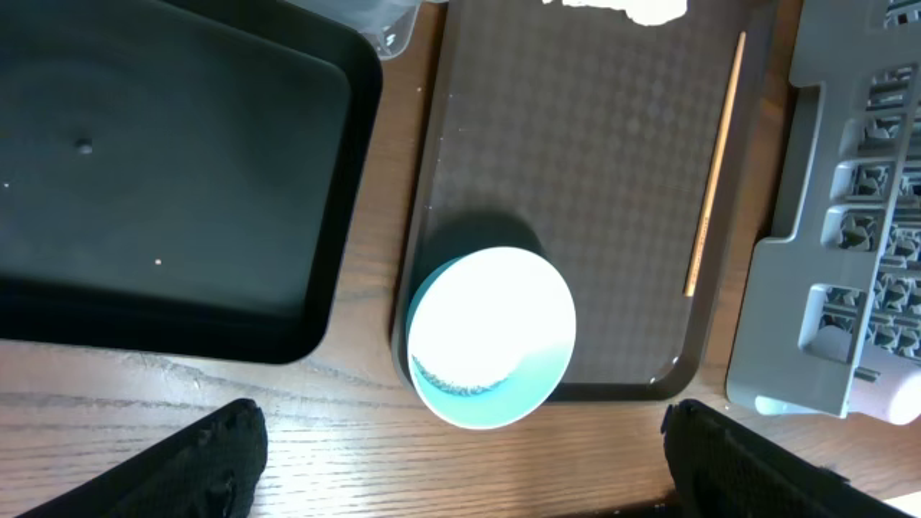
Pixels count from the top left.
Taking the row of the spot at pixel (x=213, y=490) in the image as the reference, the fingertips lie above it.
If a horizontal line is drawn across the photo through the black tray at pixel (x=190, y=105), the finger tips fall below it.
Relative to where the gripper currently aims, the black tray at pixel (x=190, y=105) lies 14.9 centimetres left and 3.6 centimetres up.
